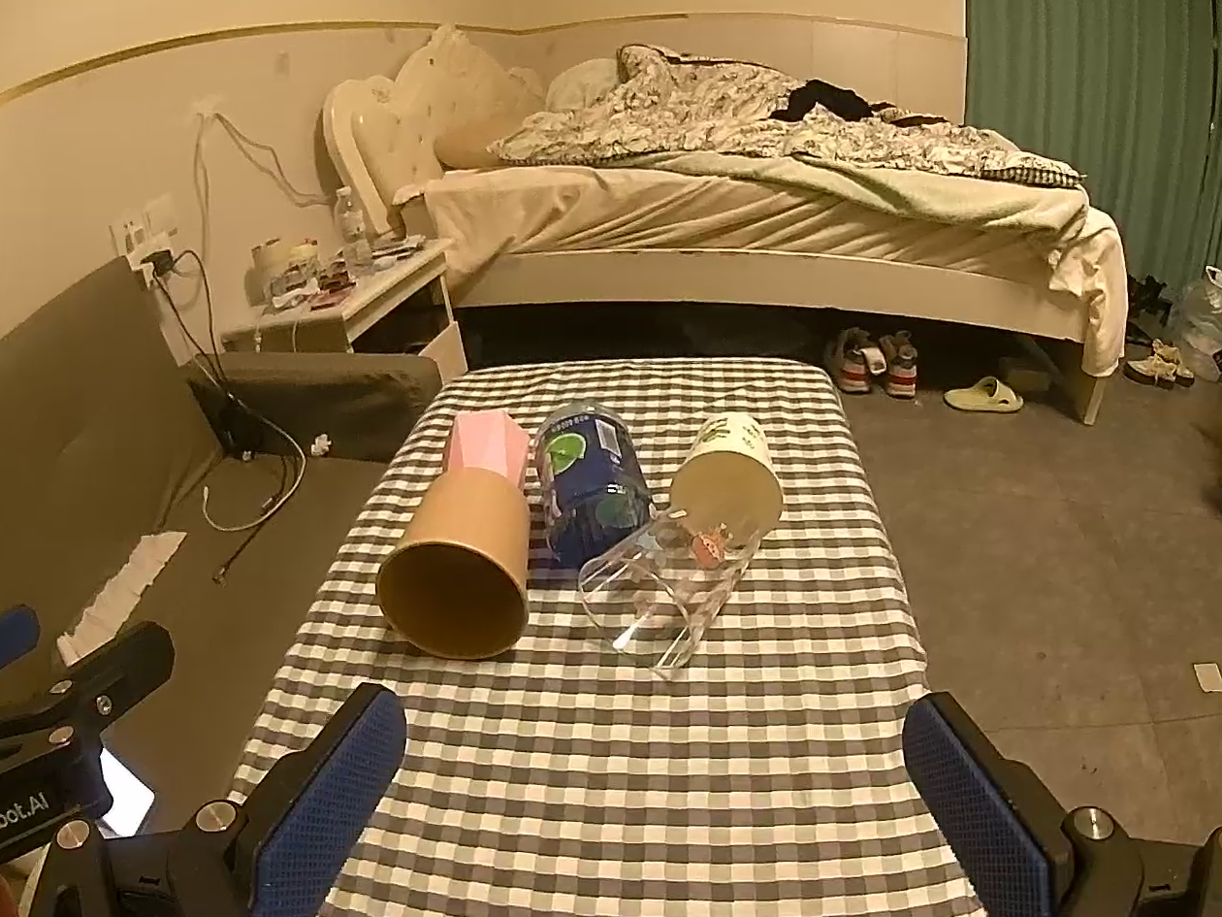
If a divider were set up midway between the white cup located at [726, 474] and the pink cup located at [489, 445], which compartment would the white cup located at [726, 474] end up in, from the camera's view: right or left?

right

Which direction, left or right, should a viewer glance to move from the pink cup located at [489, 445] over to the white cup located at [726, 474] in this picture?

right

